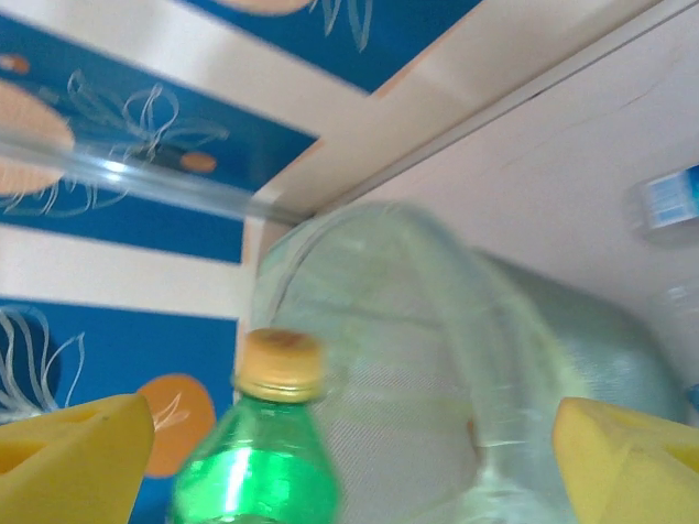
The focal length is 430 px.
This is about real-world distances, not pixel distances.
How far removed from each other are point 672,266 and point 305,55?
0.448m

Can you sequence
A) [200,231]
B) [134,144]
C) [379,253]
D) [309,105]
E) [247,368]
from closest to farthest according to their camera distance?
[247,368]
[379,253]
[309,105]
[134,144]
[200,231]

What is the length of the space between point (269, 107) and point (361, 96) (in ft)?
0.437

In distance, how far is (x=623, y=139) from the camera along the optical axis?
0.436 meters

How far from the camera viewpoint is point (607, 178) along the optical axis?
44.2 centimetres

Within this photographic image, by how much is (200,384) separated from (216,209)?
0.338m

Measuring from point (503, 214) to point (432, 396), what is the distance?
23.8 centimetres

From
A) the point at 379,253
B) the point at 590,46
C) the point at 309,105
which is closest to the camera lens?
the point at 379,253

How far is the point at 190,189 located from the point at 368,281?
561 mm

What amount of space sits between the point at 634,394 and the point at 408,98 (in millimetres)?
455

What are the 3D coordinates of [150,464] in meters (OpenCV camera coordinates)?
(-0.319, 0.324, 0.684)

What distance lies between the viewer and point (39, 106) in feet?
1.991

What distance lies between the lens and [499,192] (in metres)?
0.548

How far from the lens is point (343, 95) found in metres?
0.594

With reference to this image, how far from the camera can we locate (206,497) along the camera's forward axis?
0.136 metres

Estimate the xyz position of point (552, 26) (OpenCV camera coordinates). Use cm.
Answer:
(22.6, -26.2, 47.9)

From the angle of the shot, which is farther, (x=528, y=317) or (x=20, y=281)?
(x=20, y=281)

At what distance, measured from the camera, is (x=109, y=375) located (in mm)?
681

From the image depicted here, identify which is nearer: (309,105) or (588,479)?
(588,479)

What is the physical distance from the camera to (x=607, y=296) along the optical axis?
1.383 ft

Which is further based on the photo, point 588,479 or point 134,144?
point 134,144

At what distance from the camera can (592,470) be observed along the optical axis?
0.265 ft

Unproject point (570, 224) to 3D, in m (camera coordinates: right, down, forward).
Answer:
(0.238, -0.041, 0.464)
